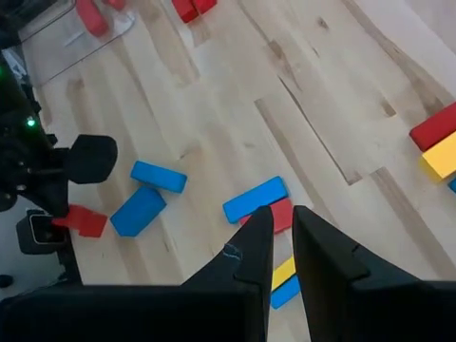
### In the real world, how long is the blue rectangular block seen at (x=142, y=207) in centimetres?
It measures roughly 6.9 cm.

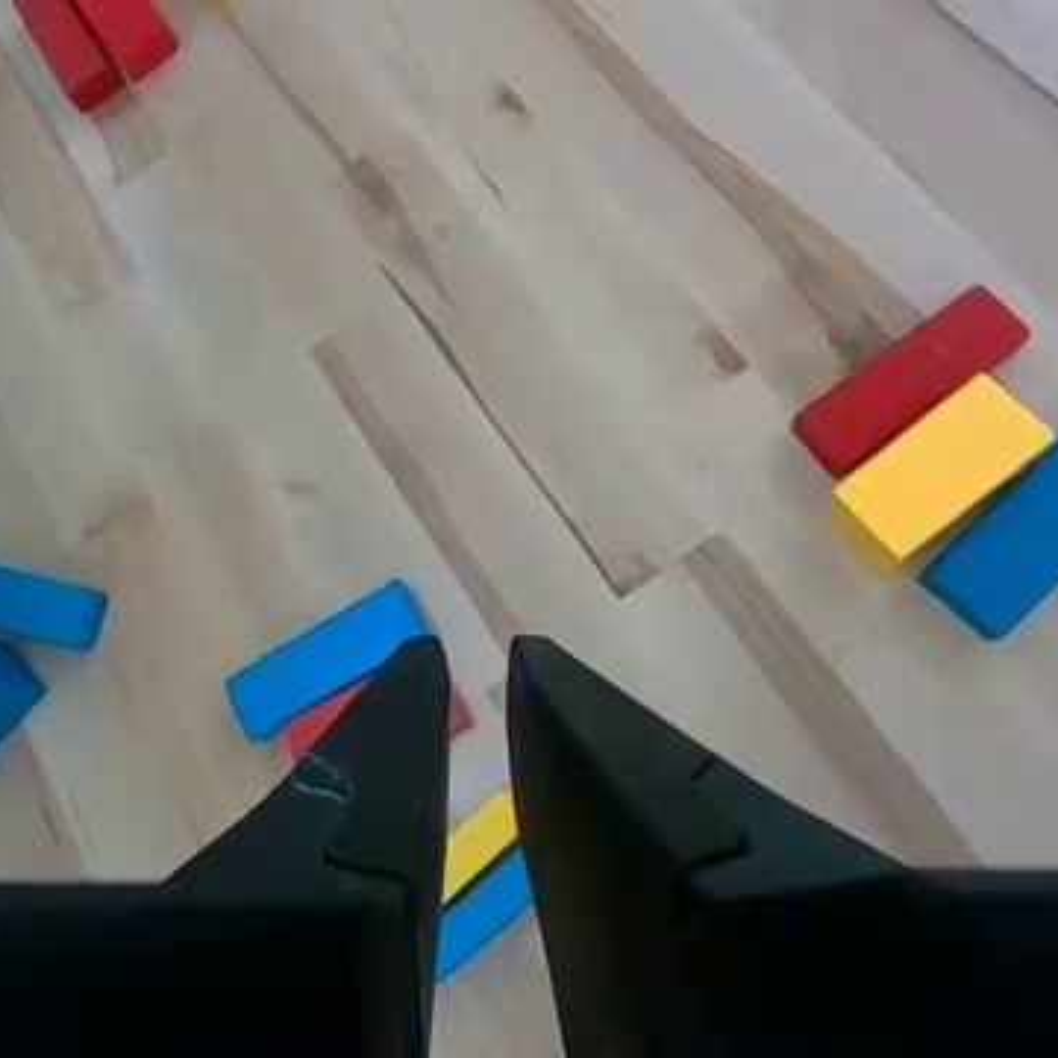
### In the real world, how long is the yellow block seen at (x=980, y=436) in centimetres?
It measures roughly 6.4 cm.

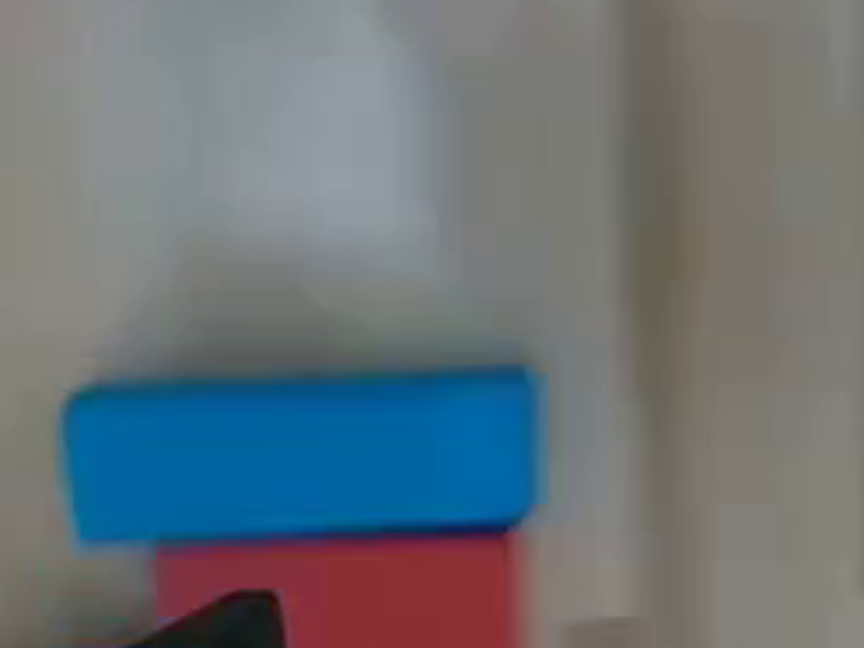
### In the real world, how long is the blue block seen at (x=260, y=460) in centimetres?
It measures roughly 7.1 cm.

